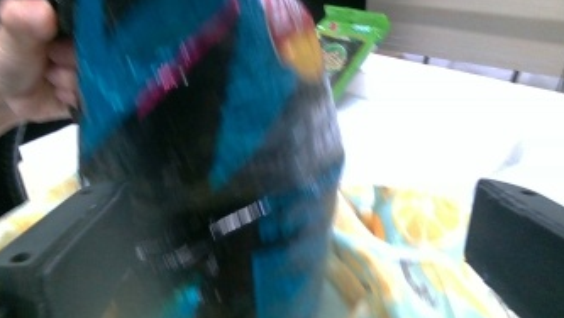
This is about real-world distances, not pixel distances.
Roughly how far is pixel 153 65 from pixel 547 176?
357mm

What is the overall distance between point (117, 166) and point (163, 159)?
15mm

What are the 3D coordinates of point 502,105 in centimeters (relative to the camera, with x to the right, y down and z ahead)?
(25.9, -6.2, 44.5)

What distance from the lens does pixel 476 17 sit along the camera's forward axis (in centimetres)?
144.8

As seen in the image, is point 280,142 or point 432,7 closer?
point 280,142

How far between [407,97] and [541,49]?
1214 millimetres

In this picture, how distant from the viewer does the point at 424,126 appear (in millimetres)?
424

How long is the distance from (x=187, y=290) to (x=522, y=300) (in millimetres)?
90

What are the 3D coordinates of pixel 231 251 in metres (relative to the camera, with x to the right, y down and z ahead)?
(-0.016, 0.029, 0.114)

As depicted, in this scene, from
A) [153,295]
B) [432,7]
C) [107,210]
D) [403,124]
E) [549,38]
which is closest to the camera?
[107,210]

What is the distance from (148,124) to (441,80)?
537 millimetres

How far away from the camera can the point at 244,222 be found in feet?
0.369

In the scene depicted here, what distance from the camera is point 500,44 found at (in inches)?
56.43

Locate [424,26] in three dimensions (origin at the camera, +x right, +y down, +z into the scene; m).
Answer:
(0.610, -0.571, 1.623)

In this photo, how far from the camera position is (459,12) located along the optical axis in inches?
58.43

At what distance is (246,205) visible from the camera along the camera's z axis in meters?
0.111

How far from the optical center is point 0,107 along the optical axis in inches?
10.39

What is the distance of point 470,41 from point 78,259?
5.633ft

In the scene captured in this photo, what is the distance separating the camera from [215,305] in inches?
4.64

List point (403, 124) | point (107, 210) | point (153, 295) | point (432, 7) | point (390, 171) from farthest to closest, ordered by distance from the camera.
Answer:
point (432, 7) > point (403, 124) > point (390, 171) > point (153, 295) > point (107, 210)

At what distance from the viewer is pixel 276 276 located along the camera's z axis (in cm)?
11.9

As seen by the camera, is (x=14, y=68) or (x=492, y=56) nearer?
(x=14, y=68)

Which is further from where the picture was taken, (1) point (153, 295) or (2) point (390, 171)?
(2) point (390, 171)
